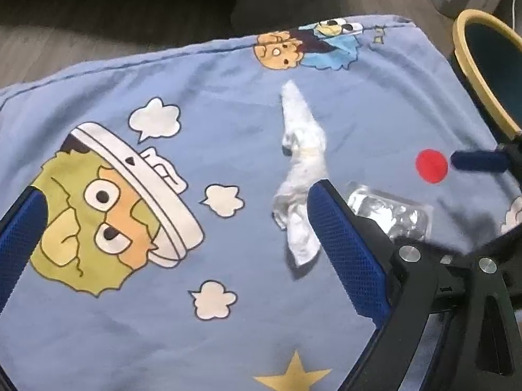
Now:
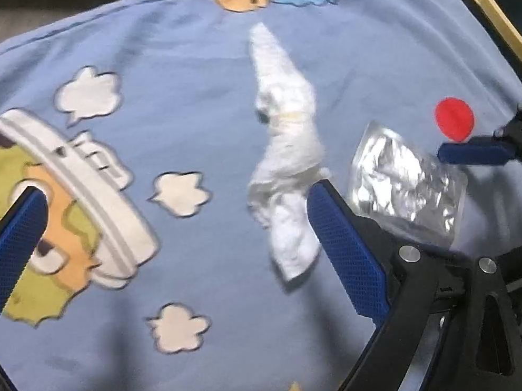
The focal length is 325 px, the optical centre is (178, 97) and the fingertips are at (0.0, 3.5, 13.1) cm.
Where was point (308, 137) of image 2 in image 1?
[319, 165]
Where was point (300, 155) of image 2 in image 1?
[312, 177]
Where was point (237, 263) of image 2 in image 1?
[260, 254]
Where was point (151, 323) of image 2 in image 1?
[193, 296]
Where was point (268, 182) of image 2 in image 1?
[289, 195]
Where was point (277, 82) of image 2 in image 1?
[300, 126]
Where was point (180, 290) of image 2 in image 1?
[217, 271]
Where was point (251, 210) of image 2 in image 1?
[274, 216]
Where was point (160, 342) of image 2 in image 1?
[198, 311]
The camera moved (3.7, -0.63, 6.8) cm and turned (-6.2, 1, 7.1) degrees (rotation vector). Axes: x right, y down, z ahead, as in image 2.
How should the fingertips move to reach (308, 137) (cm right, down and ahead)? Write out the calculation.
Same point in image 1: (319, 165)
Lens distortion: too large to triangulate
Estimated depth: about 15.8 cm
Right of the camera: about 6.7 cm
Down from the camera: about 2.1 cm
From the fingertips = (right, down, depth) - fingertips = (6.7, 2.1, 15.8) - (0.0, 3.5, 13.1) = (6.7, -1.4, 2.7) cm
Would the fingertips close on that exact spot? no
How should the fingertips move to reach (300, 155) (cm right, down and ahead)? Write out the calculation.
Same point in image 1: (312, 177)
Lens distortion: too large to triangulate
Estimated depth: about 15.4 cm
Right of the camera: about 6.1 cm
Down from the camera: about 3.0 cm
From the fingertips = (right, down, depth) - fingertips = (6.1, 3.0, 15.4) - (0.0, 3.5, 13.1) = (6.1, -0.5, 2.3) cm
Would the fingertips close on that exact spot? no
